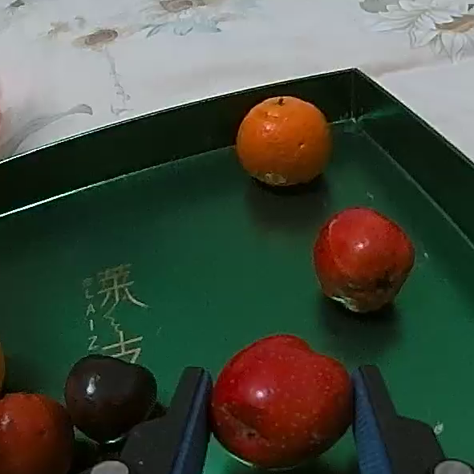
### Moving a pointer leftward across the image, is the red fruit at (282,399) reached after the dark fruit at (109,388)?
no

### If someone pokes the left side of the red fruit at (282,399) from the camera's perspective, does it slide farther or closer with respect to the dark fruit at (109,388)?
farther

